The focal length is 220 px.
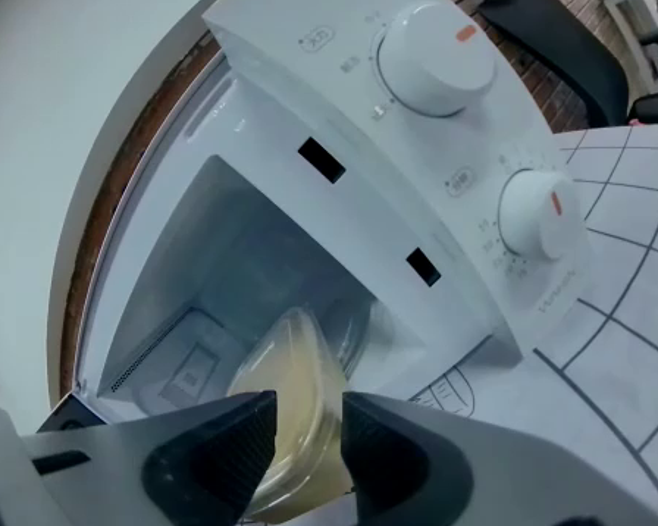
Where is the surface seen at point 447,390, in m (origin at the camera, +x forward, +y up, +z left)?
(0.148, -0.096, -0.094)

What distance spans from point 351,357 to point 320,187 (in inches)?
5.85

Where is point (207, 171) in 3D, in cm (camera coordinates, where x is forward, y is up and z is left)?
(10.3, 4.9, 6.2)

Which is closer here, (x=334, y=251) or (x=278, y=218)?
(x=334, y=251)

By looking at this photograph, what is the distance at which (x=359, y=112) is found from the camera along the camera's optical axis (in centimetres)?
7.0

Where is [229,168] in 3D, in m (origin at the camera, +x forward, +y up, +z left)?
(0.119, 0.057, 0.057)

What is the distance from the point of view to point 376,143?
0.07 m

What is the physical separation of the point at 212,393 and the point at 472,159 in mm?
400

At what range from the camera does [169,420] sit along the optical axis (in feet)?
0.18

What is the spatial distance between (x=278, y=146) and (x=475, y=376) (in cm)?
19.6

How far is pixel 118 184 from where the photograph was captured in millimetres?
470

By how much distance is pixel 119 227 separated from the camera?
0.10 meters

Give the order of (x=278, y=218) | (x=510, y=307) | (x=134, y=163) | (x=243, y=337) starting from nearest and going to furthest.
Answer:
(x=510, y=307)
(x=278, y=218)
(x=243, y=337)
(x=134, y=163)

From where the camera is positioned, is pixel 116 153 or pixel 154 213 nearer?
pixel 154 213

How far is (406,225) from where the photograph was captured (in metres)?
0.11

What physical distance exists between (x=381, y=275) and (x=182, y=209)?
115mm

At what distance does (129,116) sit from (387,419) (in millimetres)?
733

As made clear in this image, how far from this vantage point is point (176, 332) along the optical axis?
301 mm

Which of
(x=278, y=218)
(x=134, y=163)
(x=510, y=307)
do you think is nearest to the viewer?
(x=510, y=307)

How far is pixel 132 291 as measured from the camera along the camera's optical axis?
0.11 meters

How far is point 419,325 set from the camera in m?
0.13

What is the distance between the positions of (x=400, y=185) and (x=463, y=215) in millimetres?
31
